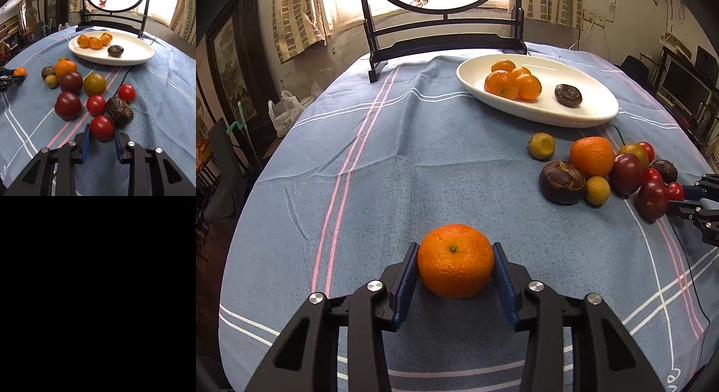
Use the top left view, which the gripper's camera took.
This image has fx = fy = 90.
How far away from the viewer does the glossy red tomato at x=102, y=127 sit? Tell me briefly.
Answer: Approximately 4.1 inches.
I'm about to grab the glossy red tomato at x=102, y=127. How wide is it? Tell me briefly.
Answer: I'd estimate 1.2 inches.
